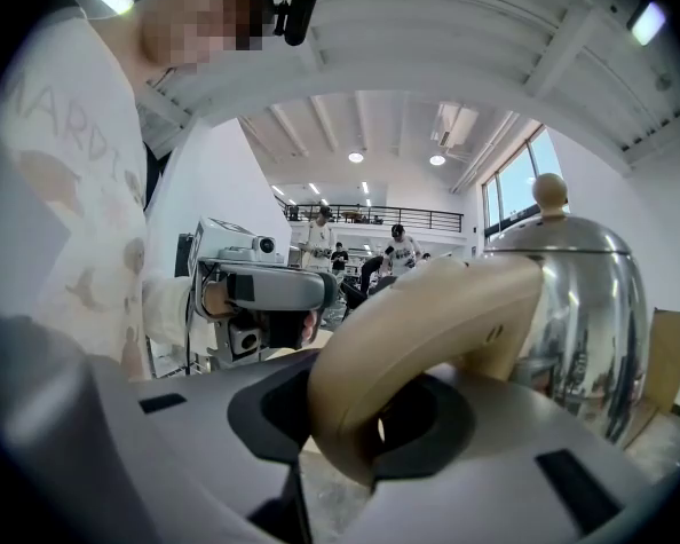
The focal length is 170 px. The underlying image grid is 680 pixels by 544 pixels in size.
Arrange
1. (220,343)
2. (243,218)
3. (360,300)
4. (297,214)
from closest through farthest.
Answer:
(220,343) → (360,300) → (243,218) → (297,214)

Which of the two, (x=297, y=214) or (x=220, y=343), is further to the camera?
(x=297, y=214)

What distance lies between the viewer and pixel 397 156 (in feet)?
20.015

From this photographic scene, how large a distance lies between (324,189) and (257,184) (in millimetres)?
4139

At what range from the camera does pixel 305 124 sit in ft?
17.052

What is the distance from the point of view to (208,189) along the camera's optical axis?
223.8 centimetres

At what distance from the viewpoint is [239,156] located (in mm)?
2815

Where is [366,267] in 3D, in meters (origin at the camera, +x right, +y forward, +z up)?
(0.830, 5.276, 0.139)

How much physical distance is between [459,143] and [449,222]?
308.6 centimetres

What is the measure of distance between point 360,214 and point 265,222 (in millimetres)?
4244

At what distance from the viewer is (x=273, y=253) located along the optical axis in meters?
0.219

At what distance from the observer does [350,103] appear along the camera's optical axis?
4.227 m

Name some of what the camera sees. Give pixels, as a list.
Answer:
- handle (422, 322)

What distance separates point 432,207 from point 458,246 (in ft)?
6.446

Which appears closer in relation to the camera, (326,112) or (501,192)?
(501,192)

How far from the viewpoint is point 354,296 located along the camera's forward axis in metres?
2.092

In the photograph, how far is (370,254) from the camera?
7.541 metres

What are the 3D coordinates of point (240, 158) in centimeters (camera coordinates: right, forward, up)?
(-203.8, 285.8, 226.2)
